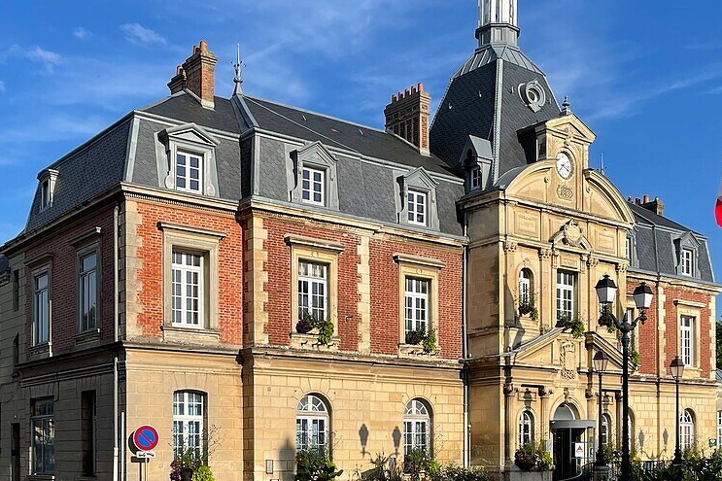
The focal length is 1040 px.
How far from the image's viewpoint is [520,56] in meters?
39.1

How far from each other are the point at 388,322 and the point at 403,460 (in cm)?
420

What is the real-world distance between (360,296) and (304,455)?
506 cm

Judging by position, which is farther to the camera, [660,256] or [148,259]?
[660,256]

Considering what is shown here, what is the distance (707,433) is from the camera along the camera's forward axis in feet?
134

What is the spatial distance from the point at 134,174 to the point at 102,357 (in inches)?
191

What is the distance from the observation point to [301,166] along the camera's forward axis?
98.1ft

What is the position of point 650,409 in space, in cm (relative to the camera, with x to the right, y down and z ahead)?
(1092, 638, 3903)

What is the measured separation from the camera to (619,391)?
35.9 m

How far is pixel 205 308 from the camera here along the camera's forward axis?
28.0 meters

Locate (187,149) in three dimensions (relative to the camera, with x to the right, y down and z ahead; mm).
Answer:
(-4738, -2489, 28215)

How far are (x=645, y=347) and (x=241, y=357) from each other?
18246 mm

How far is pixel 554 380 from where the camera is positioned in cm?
3320

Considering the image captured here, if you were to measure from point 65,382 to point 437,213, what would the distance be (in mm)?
12543

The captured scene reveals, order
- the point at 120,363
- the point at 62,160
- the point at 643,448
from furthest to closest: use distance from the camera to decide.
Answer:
the point at 643,448
the point at 62,160
the point at 120,363

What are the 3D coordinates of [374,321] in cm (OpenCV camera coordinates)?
(41, 242, 3107)

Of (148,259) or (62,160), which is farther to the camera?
(62,160)

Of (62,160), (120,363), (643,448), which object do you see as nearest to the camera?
(120,363)

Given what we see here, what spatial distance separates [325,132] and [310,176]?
4.24 m

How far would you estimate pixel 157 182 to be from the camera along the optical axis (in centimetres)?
2738

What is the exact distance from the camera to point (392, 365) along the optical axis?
102ft

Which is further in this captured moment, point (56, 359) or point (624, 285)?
point (624, 285)

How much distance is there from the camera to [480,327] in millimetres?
33019
